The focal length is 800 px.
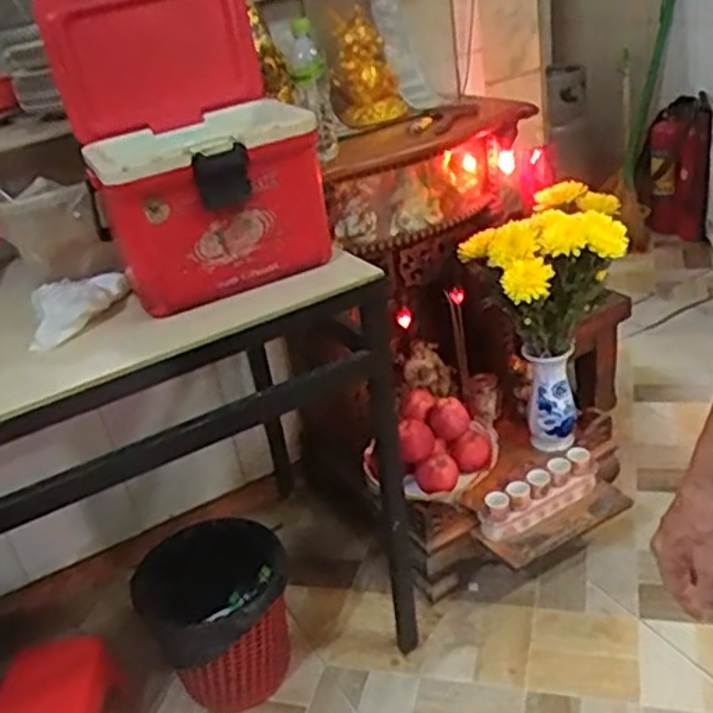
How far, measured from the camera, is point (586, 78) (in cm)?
260.4

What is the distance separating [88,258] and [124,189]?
1.003 ft

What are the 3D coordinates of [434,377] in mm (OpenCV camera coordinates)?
(165, 45, 1689)

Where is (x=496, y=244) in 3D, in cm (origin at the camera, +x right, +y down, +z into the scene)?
(23.1, -18.4, 132.7)

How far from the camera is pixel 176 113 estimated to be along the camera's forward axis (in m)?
1.089

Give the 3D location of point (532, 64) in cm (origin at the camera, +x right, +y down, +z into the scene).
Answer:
(36.8, -61.1, 169.1)

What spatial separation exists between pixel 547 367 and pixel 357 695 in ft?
2.161

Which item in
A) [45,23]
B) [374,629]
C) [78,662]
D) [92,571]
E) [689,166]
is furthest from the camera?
[689,166]

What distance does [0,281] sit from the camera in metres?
1.281

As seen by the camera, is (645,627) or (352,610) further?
(352,610)

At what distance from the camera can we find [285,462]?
1734 mm

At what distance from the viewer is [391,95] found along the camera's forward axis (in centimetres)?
144.4

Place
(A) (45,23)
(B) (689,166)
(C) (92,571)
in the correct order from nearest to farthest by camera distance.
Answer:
(A) (45,23) < (C) (92,571) < (B) (689,166)

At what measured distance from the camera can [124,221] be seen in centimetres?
94.4

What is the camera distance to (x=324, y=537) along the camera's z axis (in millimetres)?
1644

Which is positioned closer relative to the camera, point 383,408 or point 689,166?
point 383,408

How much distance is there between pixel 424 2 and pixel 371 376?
2.529 ft

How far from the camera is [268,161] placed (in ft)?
3.237

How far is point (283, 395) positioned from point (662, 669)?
75.2 cm

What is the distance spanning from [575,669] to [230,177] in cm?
92.9

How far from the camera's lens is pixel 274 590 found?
4.071 ft

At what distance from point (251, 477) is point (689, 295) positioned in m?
1.330
